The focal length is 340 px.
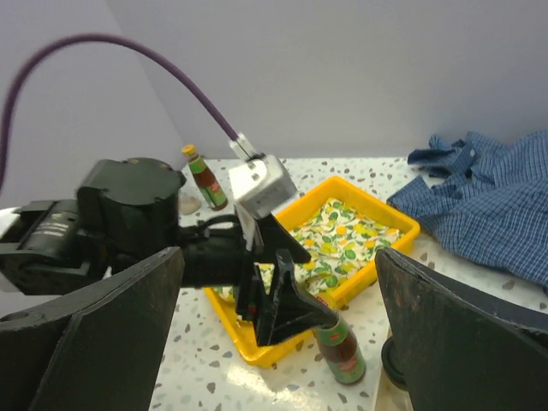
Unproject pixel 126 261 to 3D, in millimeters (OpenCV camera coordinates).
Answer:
(-126, 41, 273)

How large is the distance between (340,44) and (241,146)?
56.8 cm

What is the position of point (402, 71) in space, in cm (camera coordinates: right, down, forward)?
(25.9, -29.8, 71.6)

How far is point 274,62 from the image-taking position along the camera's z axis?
0.82m

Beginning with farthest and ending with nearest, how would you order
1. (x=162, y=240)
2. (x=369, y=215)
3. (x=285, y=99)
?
(x=285, y=99)
(x=369, y=215)
(x=162, y=240)

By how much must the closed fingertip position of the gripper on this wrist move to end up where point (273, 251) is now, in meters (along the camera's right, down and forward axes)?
(-0.007, 0.029, 0.243)

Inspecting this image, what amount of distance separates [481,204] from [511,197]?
4.2cm

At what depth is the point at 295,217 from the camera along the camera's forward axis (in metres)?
0.74

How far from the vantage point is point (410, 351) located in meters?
0.11

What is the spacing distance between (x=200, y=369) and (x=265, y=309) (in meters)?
0.38

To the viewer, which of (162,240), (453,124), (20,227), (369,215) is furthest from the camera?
(453,124)

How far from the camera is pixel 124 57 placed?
3.154 feet

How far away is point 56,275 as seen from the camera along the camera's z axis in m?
0.26

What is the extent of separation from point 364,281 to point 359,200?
19.0cm

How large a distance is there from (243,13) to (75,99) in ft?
1.57

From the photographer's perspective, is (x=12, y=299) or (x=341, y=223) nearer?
(x=341, y=223)

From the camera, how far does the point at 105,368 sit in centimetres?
8.4

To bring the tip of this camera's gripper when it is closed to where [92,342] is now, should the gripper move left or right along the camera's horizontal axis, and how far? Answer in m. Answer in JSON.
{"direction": "left", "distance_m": 0.043}

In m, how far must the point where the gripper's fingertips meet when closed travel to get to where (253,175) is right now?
0.12

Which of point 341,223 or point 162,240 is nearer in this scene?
point 162,240

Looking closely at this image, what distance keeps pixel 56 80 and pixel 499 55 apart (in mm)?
974

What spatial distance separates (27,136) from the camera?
2.510ft

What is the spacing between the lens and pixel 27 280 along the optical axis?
0.27 metres

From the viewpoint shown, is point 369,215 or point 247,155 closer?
point 247,155

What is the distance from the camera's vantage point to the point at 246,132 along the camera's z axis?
1.02 metres

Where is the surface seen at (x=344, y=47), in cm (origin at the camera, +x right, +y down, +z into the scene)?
(13.9, -35.6, 72.9)

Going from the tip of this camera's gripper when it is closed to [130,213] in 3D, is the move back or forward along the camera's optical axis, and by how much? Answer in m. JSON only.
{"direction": "forward", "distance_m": 0.083}
